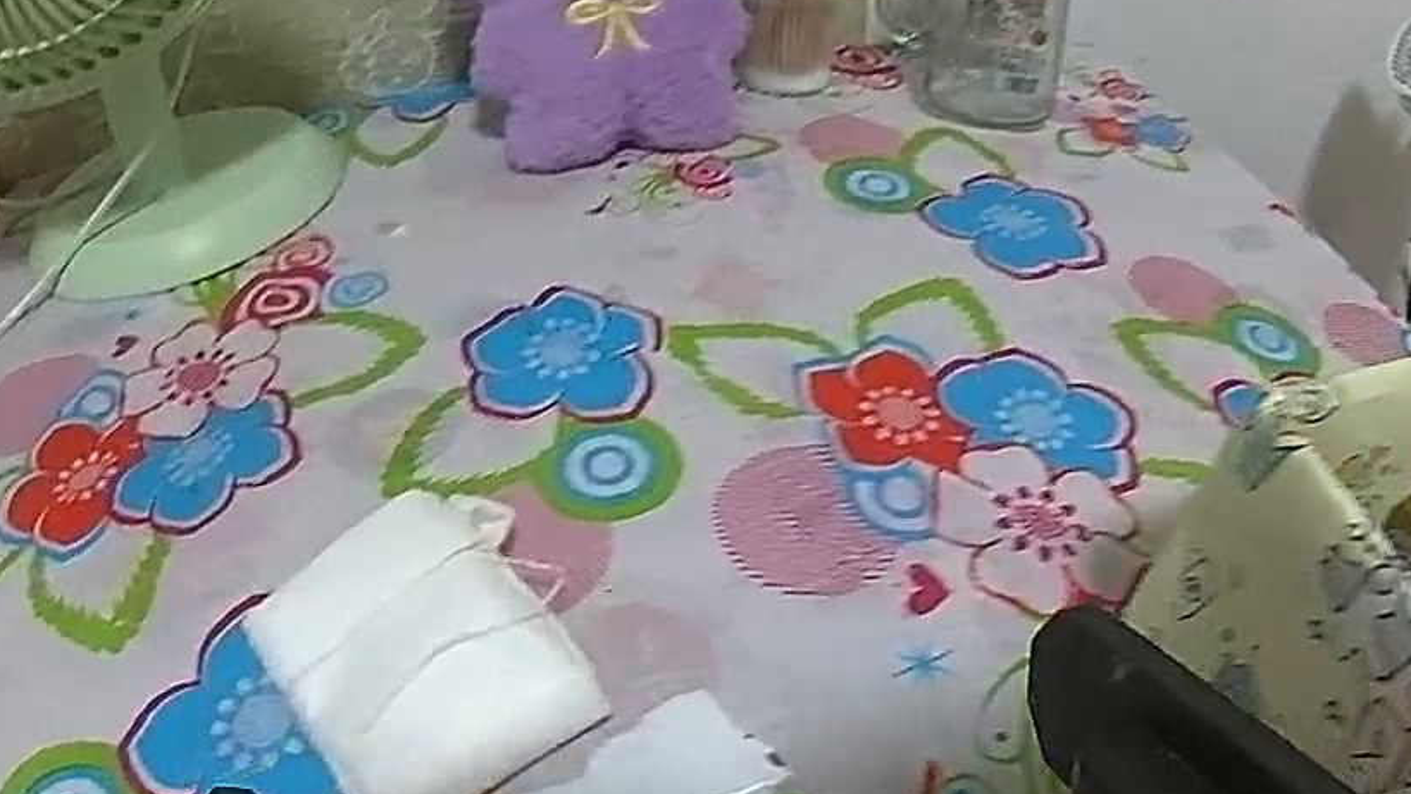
With fingers that open to 7 inches, is the white cloth seen at 419,663 too wide for the gripper to close around it?
A) No B) Yes

A

Does the white cloth seen at 419,663 need moving right or left to be centred horizontally in the frame?
A) right B) left

A

